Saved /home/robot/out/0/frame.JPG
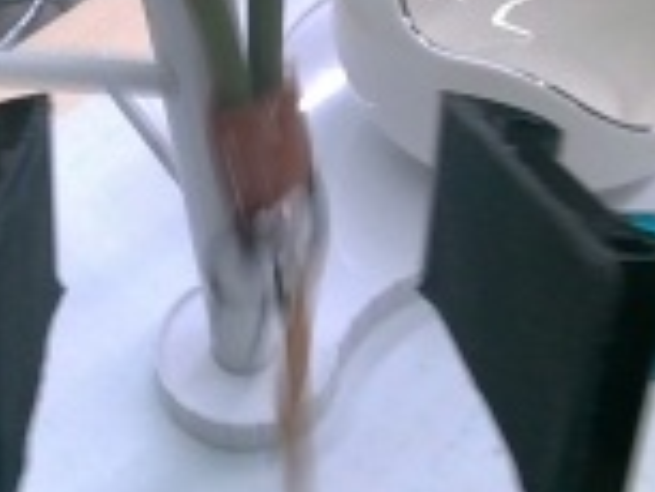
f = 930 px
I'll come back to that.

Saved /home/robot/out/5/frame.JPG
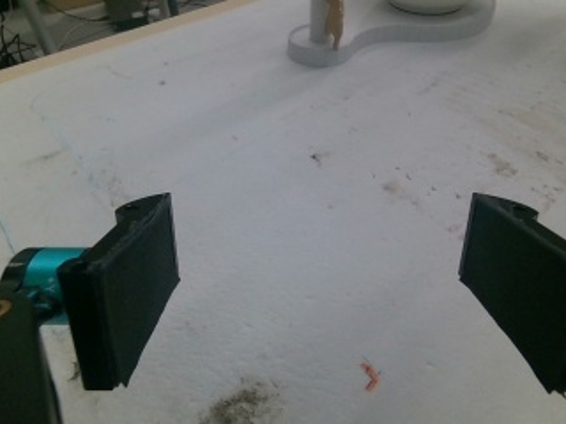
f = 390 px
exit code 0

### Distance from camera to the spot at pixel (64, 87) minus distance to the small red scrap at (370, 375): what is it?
0.161 metres

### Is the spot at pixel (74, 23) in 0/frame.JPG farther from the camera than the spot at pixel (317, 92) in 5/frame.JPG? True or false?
True

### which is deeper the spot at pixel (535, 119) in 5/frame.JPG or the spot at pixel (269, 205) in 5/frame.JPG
The spot at pixel (535, 119) in 5/frame.JPG

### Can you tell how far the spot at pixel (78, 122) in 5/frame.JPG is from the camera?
0.280 metres

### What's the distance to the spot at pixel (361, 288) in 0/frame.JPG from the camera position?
0.314 metres

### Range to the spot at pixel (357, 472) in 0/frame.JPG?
0.289 metres

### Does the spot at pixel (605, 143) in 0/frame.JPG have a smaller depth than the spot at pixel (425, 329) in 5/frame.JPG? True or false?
False

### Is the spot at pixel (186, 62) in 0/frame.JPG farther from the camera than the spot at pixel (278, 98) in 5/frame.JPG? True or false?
False

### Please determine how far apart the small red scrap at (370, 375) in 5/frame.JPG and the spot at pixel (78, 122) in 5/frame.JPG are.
0.260 metres

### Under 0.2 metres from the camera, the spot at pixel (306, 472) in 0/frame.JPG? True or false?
False

